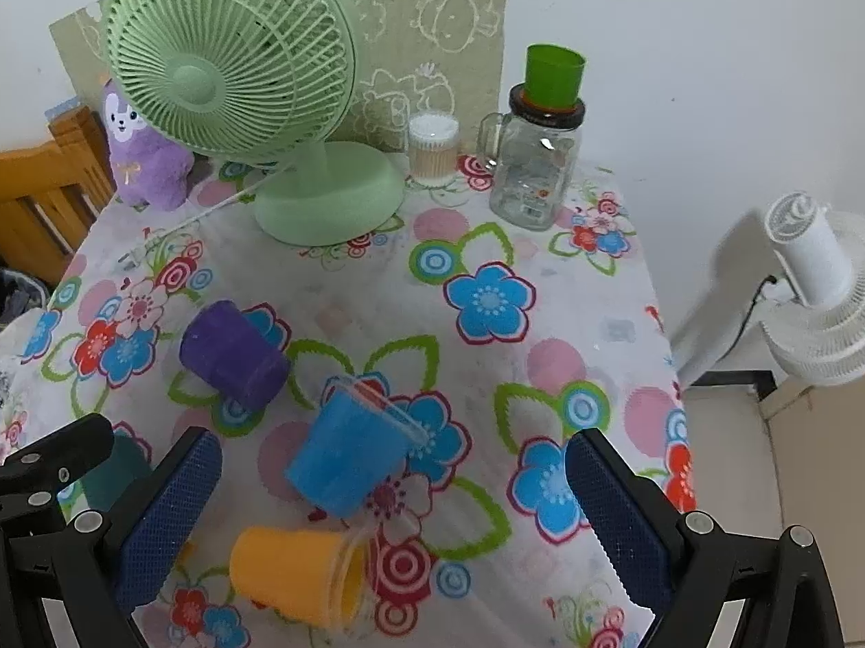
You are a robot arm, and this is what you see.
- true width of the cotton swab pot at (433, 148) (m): 0.057
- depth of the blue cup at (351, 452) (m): 0.253
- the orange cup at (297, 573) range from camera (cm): 20.4
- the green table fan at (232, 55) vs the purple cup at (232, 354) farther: purple cup
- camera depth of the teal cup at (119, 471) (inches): 9.9
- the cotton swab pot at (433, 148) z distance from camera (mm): 431
